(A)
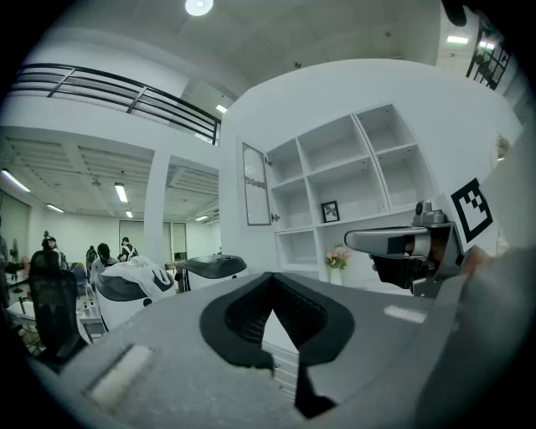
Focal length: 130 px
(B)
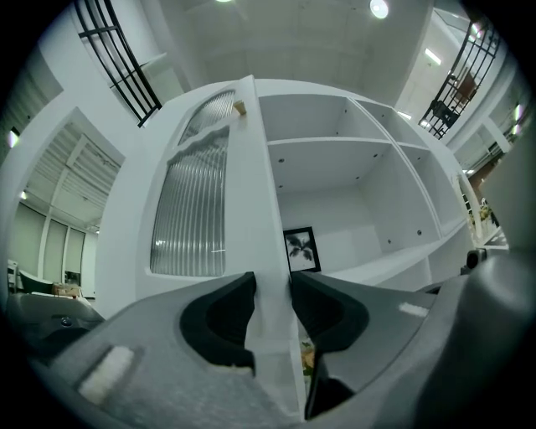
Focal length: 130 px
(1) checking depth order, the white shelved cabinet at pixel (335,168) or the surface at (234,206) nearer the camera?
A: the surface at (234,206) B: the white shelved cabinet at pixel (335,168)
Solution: A
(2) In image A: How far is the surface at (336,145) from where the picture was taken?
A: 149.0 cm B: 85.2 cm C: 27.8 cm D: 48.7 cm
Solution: B
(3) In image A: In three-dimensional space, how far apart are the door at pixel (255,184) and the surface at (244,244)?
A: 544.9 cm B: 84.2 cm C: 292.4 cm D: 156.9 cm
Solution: B
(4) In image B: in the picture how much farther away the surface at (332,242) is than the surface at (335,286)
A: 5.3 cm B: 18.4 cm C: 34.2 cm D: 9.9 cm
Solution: C
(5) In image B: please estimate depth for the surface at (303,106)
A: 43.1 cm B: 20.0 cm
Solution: A
